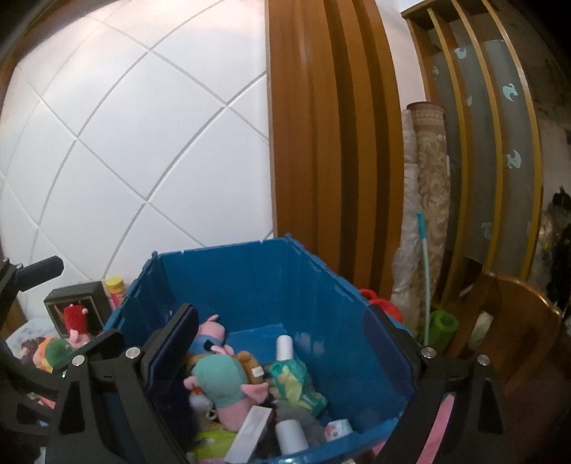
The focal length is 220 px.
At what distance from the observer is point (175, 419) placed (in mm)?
280

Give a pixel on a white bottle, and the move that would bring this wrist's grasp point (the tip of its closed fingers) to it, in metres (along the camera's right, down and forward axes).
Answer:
(284, 348), offset (0.010, 0.247, 0.421)

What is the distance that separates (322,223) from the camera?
671 mm

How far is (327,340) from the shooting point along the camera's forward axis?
1.313 ft

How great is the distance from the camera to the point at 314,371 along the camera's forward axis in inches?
17.92

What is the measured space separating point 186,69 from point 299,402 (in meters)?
1.00

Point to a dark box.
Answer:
(77, 299)

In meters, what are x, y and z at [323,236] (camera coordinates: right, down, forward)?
(0.135, -0.023, 0.686)

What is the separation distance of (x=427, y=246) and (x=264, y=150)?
74.9 cm

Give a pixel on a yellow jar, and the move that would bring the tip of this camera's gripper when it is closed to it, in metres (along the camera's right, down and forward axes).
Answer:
(116, 287), offset (-0.551, 0.111, 0.447)

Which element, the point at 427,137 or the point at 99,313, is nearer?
the point at 99,313

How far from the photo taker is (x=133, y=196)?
0.62 meters

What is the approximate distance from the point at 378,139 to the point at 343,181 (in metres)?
0.21

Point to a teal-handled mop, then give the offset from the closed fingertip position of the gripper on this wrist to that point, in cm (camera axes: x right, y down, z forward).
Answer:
[426, 271], offset (62.4, 8.3, 66.4)

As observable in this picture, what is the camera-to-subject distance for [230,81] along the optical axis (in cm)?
59.5

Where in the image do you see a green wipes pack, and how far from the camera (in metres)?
(296, 384), 0.381 metres

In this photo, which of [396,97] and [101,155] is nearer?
[101,155]

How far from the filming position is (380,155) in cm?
66.6

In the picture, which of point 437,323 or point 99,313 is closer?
point 99,313

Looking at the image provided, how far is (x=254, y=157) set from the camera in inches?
27.62

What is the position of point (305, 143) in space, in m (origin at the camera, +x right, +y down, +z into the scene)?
(0.075, -0.304, 0.620)

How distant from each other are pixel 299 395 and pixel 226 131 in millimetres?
765

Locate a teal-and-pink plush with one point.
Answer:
(221, 384)
